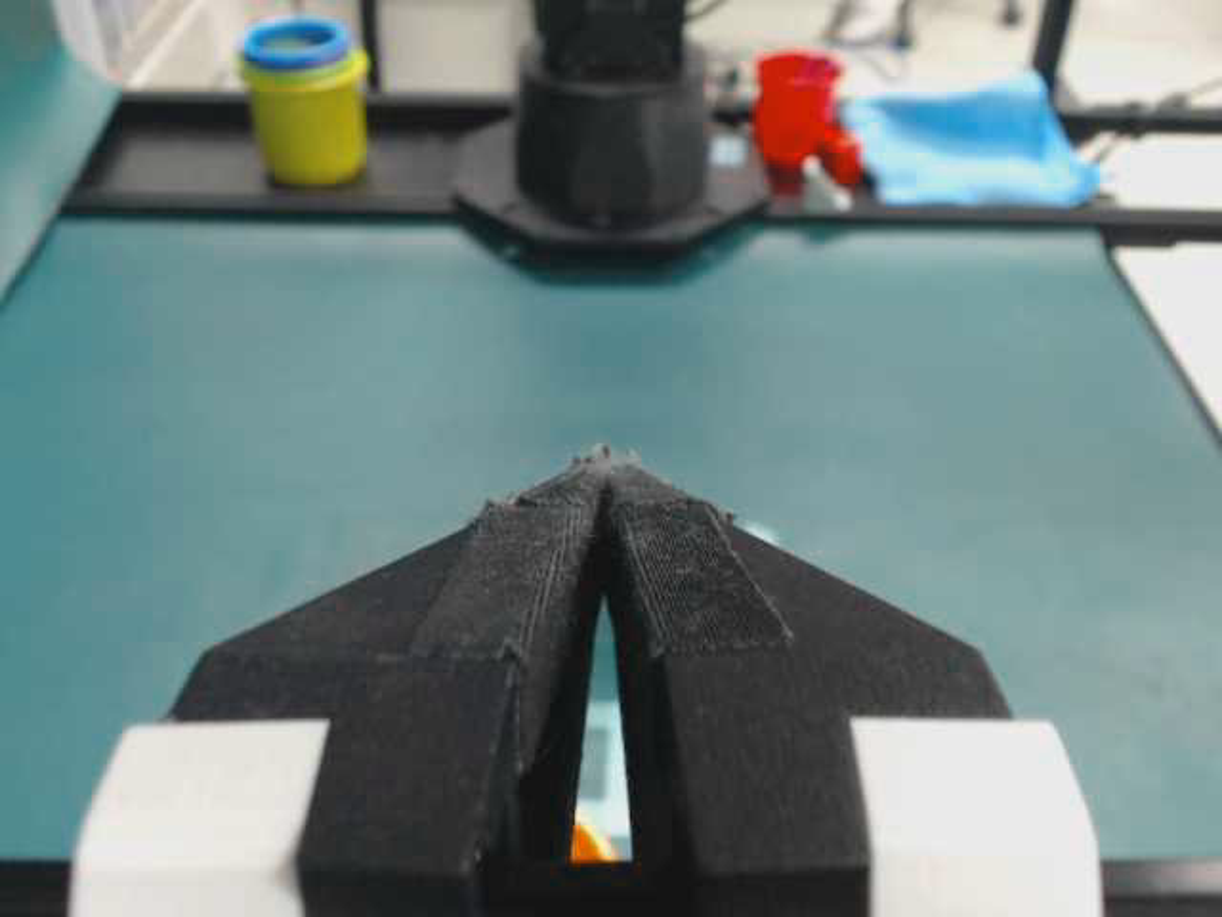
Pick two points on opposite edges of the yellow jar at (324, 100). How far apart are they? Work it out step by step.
True size ~ 8.8 cm
Opposite edges: (251, 100), (365, 100)
Size in the image = 365 - 251 = 114 px
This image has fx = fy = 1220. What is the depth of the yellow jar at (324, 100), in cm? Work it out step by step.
Depth = focal length * true size / size in the image = 1220 * 8.8 / 114 = 94.2 cm
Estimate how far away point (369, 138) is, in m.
1.06
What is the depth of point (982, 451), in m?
0.64
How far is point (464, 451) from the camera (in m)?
0.63
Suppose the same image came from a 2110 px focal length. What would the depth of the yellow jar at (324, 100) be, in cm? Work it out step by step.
Depth = focal length * true size / size in the image = 2110 * 8.8 / 114 = 162.9 cm
